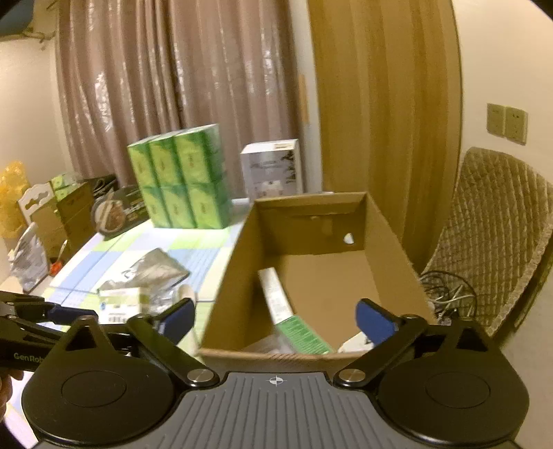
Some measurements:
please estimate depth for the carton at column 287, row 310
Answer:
It's about 13.7 in away.
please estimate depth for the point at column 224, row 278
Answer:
It's about 11.4 in away.
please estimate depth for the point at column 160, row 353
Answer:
It's about 2.4 in away.
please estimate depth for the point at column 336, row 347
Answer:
It's about 13.2 in away.
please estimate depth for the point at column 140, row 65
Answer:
It's about 47.3 in away.
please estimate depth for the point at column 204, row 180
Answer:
It's about 23.6 in away.
